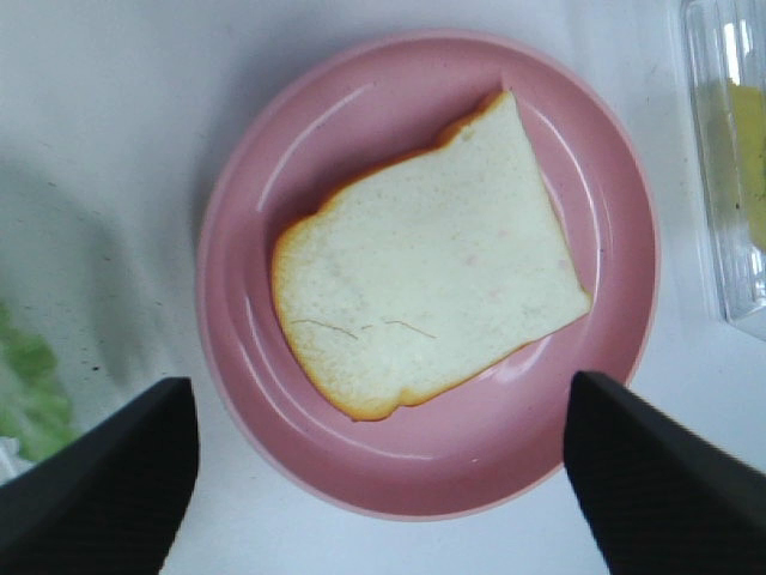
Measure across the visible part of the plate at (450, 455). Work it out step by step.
Actual size ~ 20.2 cm
Edges: (271, 462), (578, 80)
Size in the image = sqrt((578 - 271)**2 + (462 - 80)**2) = 490 px
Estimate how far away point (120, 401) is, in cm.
25.4
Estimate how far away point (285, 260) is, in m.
0.238
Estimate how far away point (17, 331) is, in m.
0.237
